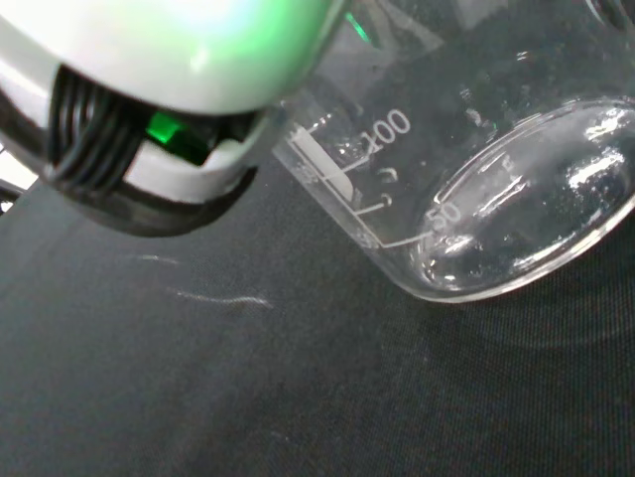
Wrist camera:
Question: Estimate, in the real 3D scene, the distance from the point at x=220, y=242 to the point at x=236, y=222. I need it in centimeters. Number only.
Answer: 1.2

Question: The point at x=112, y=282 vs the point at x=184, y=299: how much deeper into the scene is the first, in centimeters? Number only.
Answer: 5.8

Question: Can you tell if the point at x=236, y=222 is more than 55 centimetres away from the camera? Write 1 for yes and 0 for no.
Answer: 0

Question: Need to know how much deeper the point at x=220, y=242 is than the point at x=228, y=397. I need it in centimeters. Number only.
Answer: 7.7

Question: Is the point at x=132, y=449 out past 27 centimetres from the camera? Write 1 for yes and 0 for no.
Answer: 0

